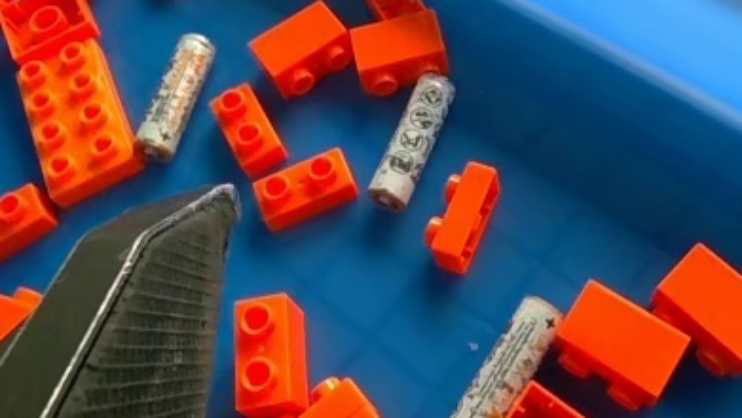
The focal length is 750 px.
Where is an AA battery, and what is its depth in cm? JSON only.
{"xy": [412, 143], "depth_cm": 23.2}
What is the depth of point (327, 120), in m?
0.254
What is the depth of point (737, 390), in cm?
19.4
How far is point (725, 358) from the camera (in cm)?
18.8
